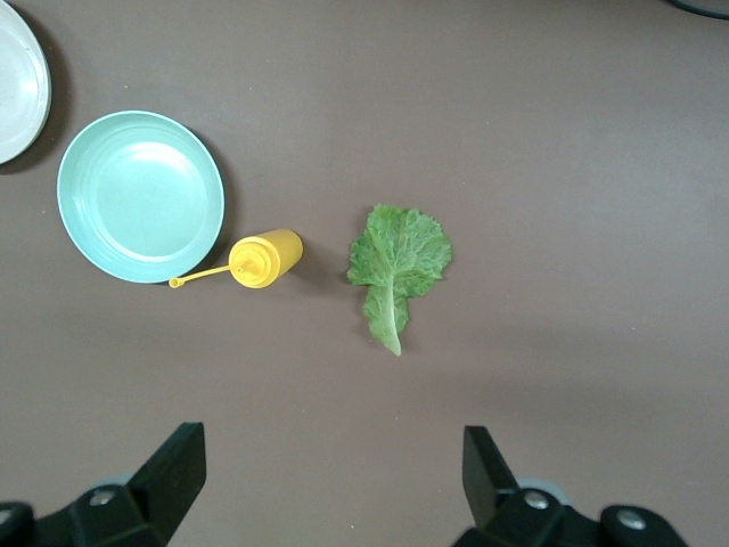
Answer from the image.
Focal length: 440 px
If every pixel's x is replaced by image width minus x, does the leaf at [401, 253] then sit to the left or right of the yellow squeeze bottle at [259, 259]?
left

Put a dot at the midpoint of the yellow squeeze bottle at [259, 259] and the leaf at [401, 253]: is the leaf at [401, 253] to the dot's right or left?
right

